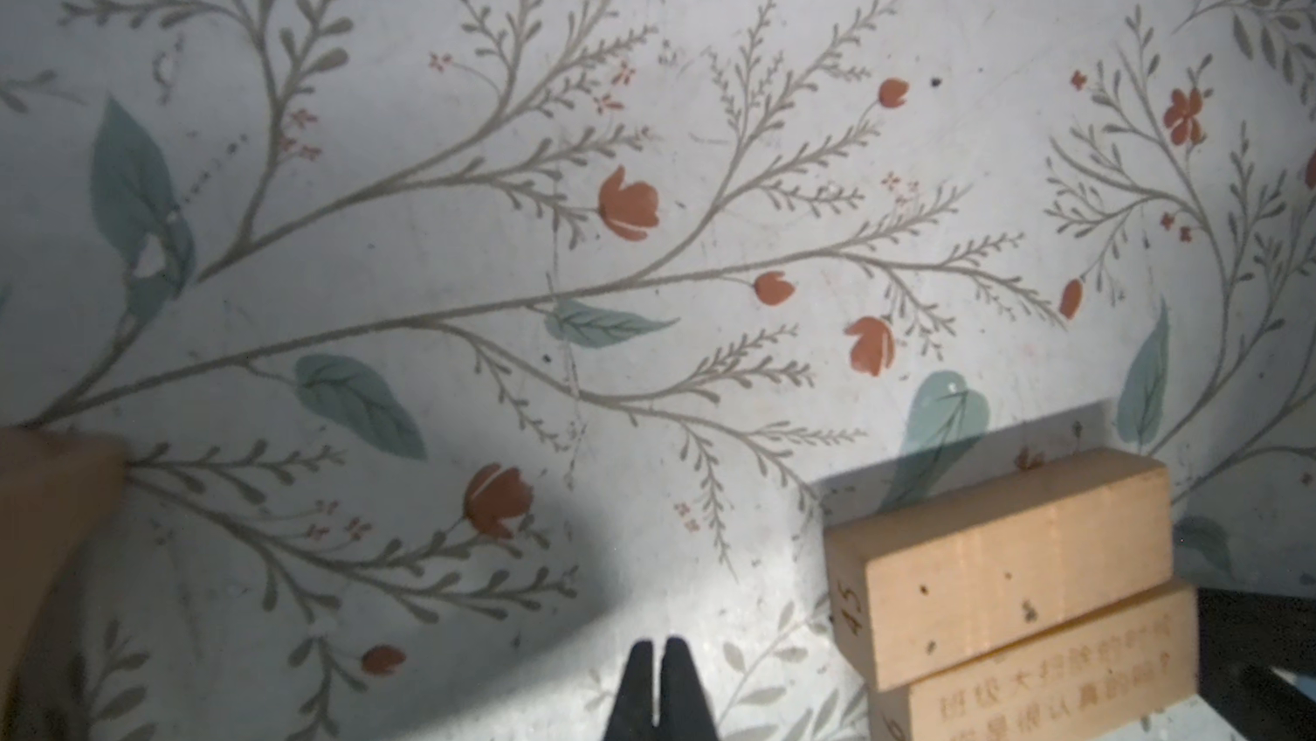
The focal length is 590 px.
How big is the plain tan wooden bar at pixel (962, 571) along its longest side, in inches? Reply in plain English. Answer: Tip to tip, the plain tan wooden bar at pixel (962, 571) measures about 3 in.
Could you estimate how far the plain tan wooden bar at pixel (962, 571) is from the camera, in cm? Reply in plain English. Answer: The distance from the camera to the plain tan wooden bar at pixel (962, 571) is 11 cm.
